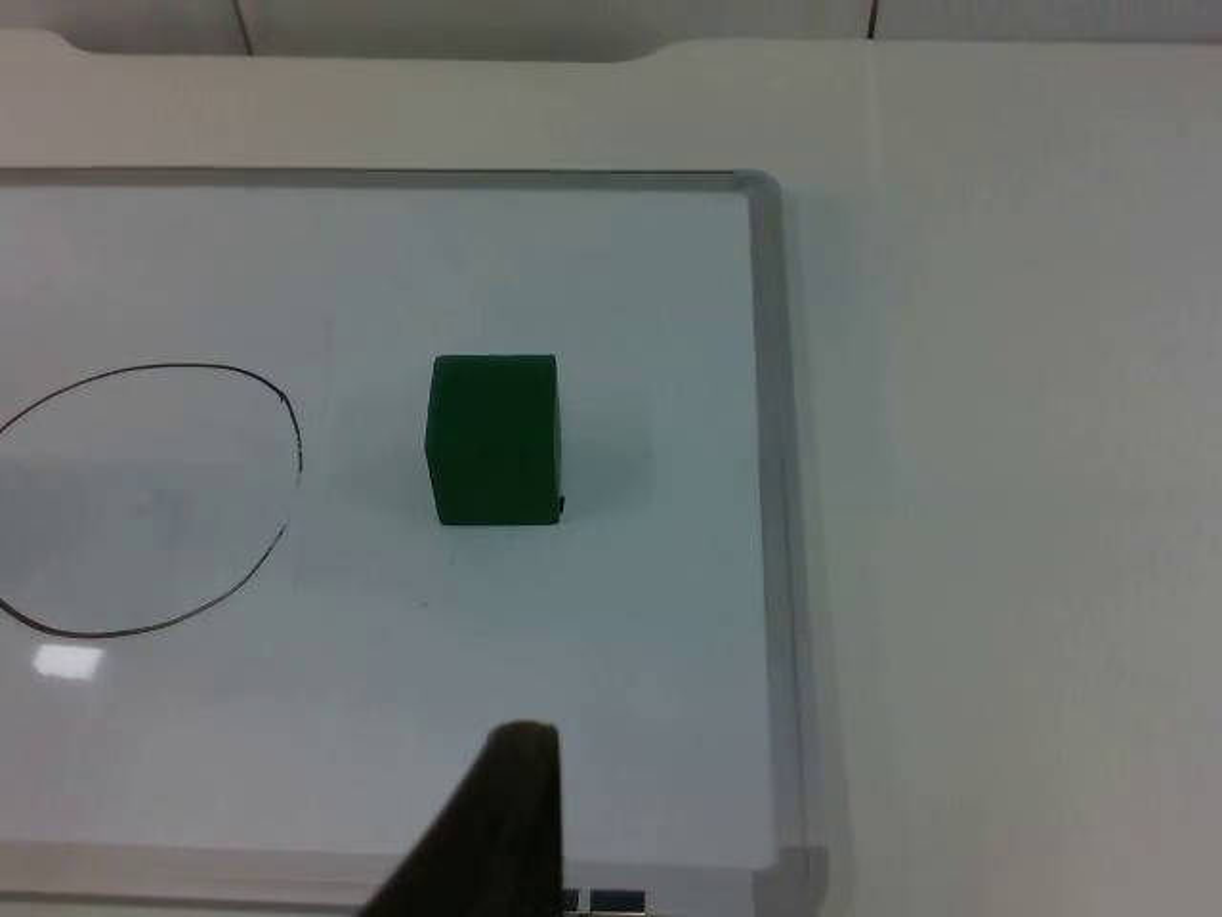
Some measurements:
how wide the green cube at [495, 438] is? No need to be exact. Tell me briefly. That'd be about 5cm.
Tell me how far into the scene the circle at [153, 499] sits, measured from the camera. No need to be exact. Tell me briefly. The depth is 48cm.
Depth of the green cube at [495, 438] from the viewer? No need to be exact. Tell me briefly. I'd say 43cm.
